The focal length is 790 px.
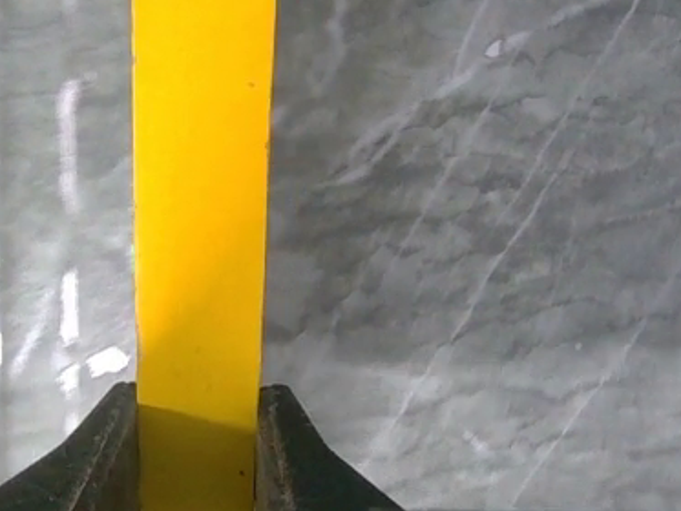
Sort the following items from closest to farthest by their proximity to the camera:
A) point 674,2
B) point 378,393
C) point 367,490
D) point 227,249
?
point 367,490
point 227,249
point 674,2
point 378,393

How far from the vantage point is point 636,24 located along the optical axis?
0.160 m

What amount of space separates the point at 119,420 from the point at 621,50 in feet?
0.383

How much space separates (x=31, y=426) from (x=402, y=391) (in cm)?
8.8

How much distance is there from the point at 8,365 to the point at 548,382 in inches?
4.82

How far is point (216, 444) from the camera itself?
5.01 inches

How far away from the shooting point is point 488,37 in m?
0.159

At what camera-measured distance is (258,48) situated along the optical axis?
4.38 inches

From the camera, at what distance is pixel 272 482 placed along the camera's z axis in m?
0.097

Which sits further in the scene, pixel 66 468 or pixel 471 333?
pixel 471 333

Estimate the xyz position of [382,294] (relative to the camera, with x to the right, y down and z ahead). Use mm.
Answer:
(8, 9, 173)

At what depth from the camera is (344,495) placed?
3.49 inches

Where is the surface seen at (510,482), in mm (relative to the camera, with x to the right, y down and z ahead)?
(39, 53, 188)

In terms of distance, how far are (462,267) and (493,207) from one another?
1.4cm

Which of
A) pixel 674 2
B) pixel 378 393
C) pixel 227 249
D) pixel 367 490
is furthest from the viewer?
pixel 378 393

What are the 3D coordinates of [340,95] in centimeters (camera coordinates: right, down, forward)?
(-0.1, -3.2, 16.1)

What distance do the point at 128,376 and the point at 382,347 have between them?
58 mm

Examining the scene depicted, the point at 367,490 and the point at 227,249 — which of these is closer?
the point at 367,490

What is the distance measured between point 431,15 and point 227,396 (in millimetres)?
84

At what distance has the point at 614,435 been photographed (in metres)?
0.185

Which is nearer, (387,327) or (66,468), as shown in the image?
(66,468)

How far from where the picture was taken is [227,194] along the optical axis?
11.6 centimetres

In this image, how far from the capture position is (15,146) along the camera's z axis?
16.0 cm
